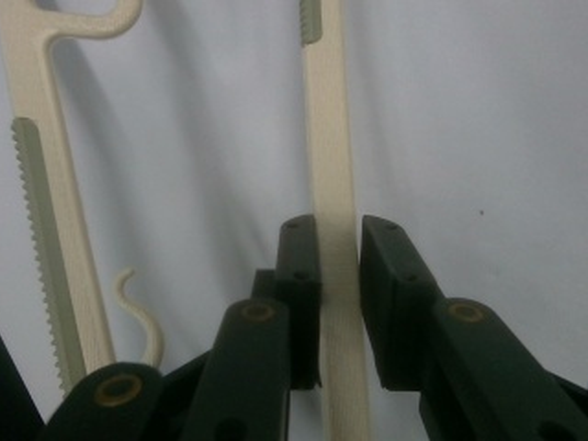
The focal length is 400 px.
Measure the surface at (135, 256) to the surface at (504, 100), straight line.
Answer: 13.9 cm.
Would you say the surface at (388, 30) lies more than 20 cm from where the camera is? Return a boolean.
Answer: False
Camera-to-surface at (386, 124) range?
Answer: 13.6 cm.
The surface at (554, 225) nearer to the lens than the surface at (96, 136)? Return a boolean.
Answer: True
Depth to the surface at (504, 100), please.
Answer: 13.0 cm.
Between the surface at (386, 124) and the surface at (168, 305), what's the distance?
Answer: 10.1 cm.
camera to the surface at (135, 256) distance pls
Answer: 14.7 cm.
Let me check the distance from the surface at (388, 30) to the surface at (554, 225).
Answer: 8.5 cm.
